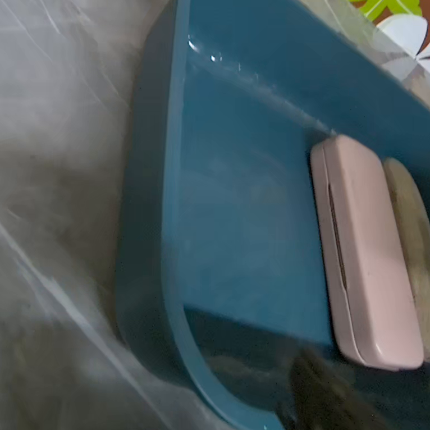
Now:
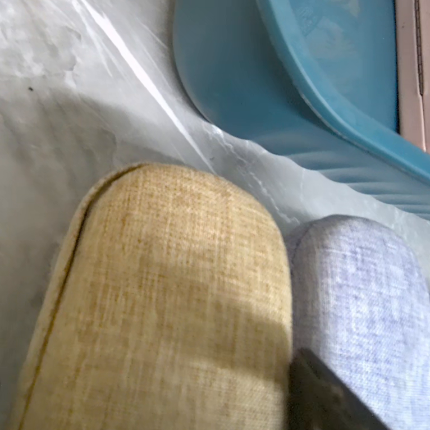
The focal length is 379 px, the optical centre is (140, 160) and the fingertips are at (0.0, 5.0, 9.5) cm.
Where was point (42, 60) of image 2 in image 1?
out of view
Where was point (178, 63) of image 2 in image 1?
[117, 313]
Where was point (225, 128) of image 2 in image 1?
[162, 379]
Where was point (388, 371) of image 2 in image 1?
out of view
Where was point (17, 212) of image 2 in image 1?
out of view
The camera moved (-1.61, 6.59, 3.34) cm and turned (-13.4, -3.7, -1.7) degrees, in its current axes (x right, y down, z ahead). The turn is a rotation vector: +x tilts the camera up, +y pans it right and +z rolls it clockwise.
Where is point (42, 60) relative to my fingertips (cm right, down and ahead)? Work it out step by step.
Match in image 1: out of view, so can't triangulate
Depth by eye ≈ 14.4 cm
Right of the camera ≈ -3.7 cm
Down from the camera ≈ -3.5 cm
From the fingertips = (right, down, depth) - fingertips = (-3.7, -3.5, 14.4) - (0.0, 5.0, 9.5) = (-3.7, -8.5, 4.9) cm
Would the fingertips close on that exact spot? no
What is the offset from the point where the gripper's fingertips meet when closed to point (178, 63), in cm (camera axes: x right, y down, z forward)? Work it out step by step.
Match in image 1: (117, 313)
Lens distortion: small, but non-square pixels can throw off triangulation
Depth by eye ≈ 16.1 cm
Right of the camera ≈ 1.6 cm
Down from the camera ≈ -3.9 cm
From the fingertips = (right, down, depth) - fingertips = (1.6, -3.9, 16.1) - (0.0, 5.0, 9.5) = (1.6, -8.9, 6.6) cm
Would the fingertips close on that exact spot? no
